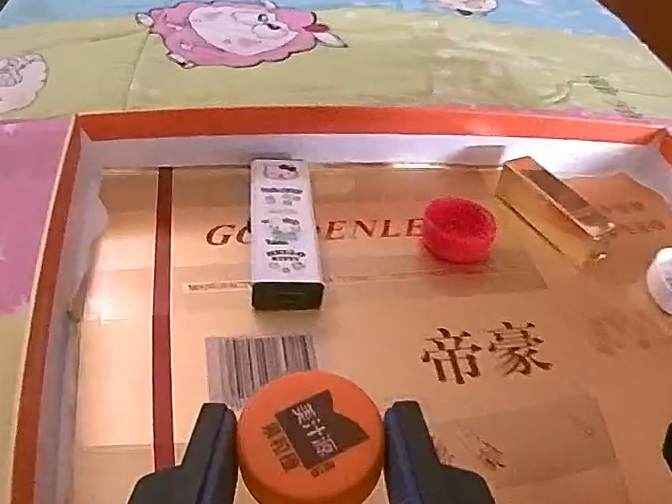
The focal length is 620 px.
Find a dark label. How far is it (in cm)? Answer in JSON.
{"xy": [308, 447], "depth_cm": 11.4}
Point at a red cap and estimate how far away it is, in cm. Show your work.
Pixel: (459, 227)
Edge pixels: (421, 223), (495, 241)
Apparent size = √((495 - 421)² + (241 - 223)²) = 76 px
Real size ≈ 3.1 cm
Depth = focal length · real size / apparent size = 620 · 3.1 / 76 = 25.3 cm
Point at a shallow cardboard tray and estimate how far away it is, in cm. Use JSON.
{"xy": [45, 322], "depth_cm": 18.0}
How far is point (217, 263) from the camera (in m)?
0.23
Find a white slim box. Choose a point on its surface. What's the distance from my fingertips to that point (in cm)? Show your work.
Where the fingertips would meet: at (312, 422), depth ≈ 13.1 cm
White slim box: at (283, 233), depth ≈ 22.7 cm
Forward = object depth - fingertip depth = 22.7 - 13.1 = 9.6 cm
Right of the fingertips ≈ -1.1 cm
Down from the fingertips ≈ -4.5 cm
Straight-line distance = √(forward² + right² + down²) = √(9.6² + (-1.1)² + (-4.5)²) = 10.7 cm
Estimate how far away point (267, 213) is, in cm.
23.5
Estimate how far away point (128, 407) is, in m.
0.18
